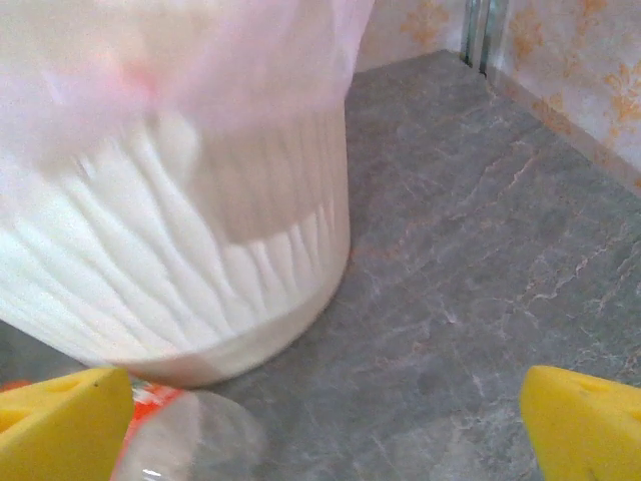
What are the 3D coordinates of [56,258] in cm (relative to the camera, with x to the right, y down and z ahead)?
(-8.1, 0.6, 11.7)

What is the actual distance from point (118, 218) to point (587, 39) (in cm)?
38.9

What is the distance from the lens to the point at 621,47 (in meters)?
0.30

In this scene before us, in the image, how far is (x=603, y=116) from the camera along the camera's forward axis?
1.095ft

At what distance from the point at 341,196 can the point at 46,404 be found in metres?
0.15

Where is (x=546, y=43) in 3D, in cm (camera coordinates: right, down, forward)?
(21.3, -18.6, 37.2)

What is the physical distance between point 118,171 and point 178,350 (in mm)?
109

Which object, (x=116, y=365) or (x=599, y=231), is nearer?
(x=116, y=365)

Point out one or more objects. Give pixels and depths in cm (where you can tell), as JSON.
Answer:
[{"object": "orange-label bottle", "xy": [185, 431], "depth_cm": 18.3}, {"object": "liner bag", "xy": [250, 60]}]

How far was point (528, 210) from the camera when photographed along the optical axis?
0.29 meters

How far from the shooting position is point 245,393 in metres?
0.23

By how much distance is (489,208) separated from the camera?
11.52 inches

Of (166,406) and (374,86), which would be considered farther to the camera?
(374,86)

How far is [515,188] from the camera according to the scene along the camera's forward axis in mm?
303

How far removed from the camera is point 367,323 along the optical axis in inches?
9.59

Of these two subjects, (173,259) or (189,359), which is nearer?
(173,259)

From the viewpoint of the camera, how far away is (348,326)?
9.59 inches

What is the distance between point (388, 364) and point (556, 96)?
32.2 cm
